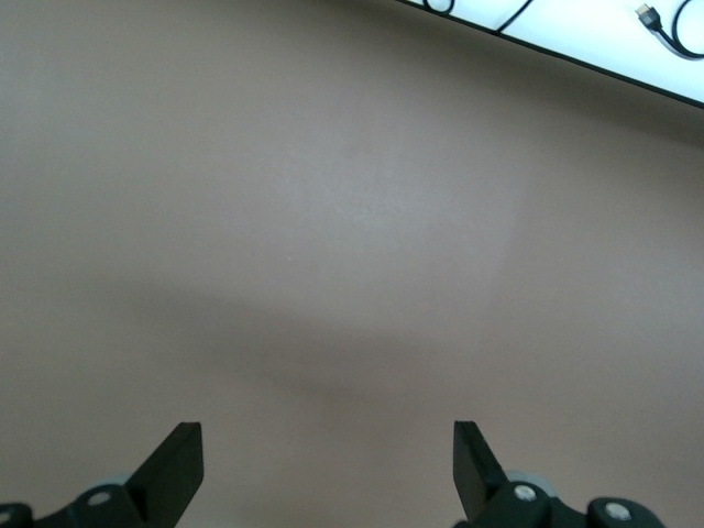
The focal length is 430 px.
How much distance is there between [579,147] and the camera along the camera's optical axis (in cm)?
57.8

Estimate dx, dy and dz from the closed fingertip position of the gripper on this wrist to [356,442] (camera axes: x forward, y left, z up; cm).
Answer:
(41.0, -1.2, -17.3)

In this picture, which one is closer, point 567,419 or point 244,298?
point 244,298

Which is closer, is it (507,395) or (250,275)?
(250,275)

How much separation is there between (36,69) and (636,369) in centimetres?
88.3

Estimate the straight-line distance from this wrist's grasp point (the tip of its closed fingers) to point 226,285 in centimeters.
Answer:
41.9

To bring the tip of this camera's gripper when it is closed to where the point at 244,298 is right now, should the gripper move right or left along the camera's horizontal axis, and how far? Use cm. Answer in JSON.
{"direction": "left", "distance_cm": 13.3}

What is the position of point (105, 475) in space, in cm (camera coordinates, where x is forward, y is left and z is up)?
(55.0, 32.6, -27.0)

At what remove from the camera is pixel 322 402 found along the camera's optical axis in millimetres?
568

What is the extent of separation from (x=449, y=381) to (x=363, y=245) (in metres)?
0.218

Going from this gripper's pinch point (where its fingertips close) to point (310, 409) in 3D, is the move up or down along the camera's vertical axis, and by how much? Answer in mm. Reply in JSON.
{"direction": "down", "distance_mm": 126}

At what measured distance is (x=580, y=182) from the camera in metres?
0.580

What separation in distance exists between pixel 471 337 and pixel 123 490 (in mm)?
521

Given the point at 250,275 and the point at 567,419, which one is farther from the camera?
the point at 567,419

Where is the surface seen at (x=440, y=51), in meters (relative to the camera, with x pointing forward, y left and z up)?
(0.556, -0.112, 0.285)

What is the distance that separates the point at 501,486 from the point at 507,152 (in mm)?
533

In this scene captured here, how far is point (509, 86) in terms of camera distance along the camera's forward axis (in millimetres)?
566

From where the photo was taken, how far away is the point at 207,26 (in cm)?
53.1

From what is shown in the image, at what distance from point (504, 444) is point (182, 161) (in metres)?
0.576

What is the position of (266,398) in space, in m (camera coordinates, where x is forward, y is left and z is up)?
(0.562, 0.117, -0.172)

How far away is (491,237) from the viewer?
0.574 metres

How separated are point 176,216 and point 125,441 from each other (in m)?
0.301

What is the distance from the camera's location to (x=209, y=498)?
56.3cm

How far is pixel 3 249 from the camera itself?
20.73 inches

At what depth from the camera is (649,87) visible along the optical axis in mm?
584
